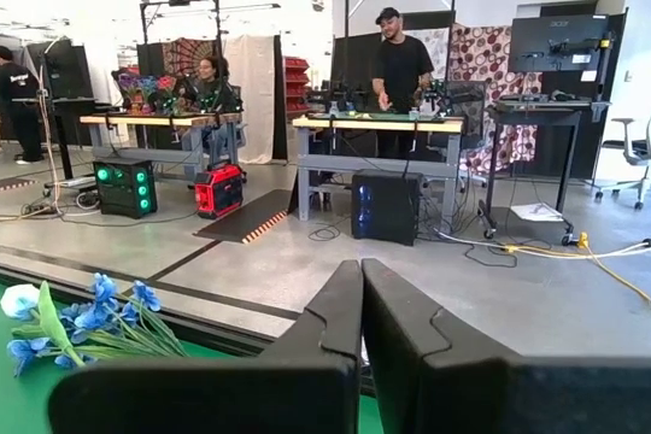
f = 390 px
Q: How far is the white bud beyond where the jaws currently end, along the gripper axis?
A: 9.9 in.
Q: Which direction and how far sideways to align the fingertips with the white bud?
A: Left by 12.6 in.
